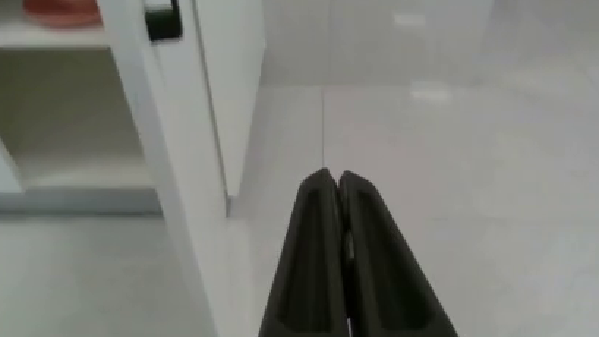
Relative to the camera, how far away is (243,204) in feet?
3.174

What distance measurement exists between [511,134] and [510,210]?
0.246 meters

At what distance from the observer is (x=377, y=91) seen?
1.252m

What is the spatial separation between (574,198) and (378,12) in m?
0.663

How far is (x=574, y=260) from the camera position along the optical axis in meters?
0.849

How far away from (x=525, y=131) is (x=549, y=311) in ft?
1.598

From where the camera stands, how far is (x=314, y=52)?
1.346 metres

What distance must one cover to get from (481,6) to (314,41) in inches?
17.35

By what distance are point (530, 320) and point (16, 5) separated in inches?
37.89

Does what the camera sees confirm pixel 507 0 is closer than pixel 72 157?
No

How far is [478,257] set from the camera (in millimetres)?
863

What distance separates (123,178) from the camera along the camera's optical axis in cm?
85.1

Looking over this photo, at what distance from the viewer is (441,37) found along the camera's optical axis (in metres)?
1.302

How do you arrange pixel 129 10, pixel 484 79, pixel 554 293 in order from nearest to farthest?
1. pixel 129 10
2. pixel 554 293
3. pixel 484 79

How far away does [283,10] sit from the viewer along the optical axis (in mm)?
1264

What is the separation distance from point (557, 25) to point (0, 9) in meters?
1.476

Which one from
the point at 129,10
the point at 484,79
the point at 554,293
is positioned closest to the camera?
the point at 129,10

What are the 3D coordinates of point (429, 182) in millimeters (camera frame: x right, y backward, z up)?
(277, -1007, -31)

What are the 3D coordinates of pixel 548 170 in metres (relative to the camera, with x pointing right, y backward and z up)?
(0.539, -1.019, -0.006)

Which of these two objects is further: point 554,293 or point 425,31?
point 425,31

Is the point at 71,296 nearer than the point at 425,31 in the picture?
Yes

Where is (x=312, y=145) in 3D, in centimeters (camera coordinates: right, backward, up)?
(3.0, -109.9, 5.0)

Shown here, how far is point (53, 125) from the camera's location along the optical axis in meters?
0.962
